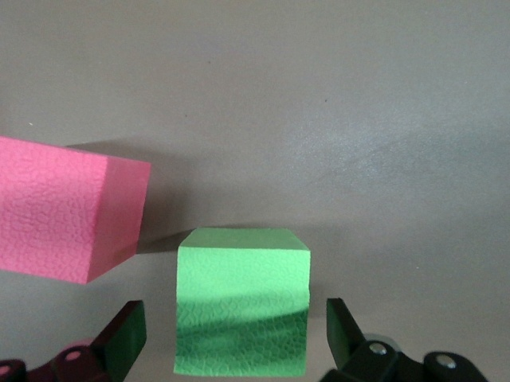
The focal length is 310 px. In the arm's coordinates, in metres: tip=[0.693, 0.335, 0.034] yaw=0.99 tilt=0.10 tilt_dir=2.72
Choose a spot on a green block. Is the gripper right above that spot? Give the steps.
Green block: pixel (241, 306)
Spot straight below the gripper: (236, 304)
Offset right in the image ≈ 0.004 m
Offset up in the image ≈ 0.008 m
Image right, in the arm's axes = (cos(yaw), sin(yaw)) = (cos(0.99), sin(0.99)) = (0.549, 0.836)
Image up, in the arm's axes = (-sin(yaw), cos(yaw)) = (-0.836, 0.549)
Move = offset right × image right + offset up × image up = 0.004 × (0.549, 0.836) + 0.008 × (-0.836, 0.549) = (-0.004, 0.008) m
Goal = tip + move = (0.693, 0.335) + (-0.004, 0.008) = (0.689, 0.343) m
Distance to move = √((-0.004)² + 0.008²) = 0.009 m
Lined up (within 0.02 m)? 0.009 < 0.02, so yes
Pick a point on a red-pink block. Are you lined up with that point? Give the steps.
Red-pink block: pixel (68, 211)
Spot straight below the gripper: (236, 304)
Offset right in the image ≈ -0.074 m
Offset up in the image ≈ 0.052 m
Image right, in the arm's axes = (cos(yaw), sin(yaw)) = (cos(0.99), sin(0.99)) = (0.549, 0.836)
Image up, in the arm's axes = (-sin(yaw), cos(yaw)) = (-0.836, 0.549)
Move = offset right × image right + offset up × image up = -0.074 × (0.549, 0.836) + 0.052 × (-0.836, 0.549) = (-0.084, -0.033) m
Goal = tip + move = (0.693, 0.335) + (-0.084, -0.033) = (0.609, 0.302) m
Distance to move = √((-0.084)² + (-0.033)²) = 0.090 m
Lined up (within 0.02 m)? 0.090 ≥ 0.02, so no
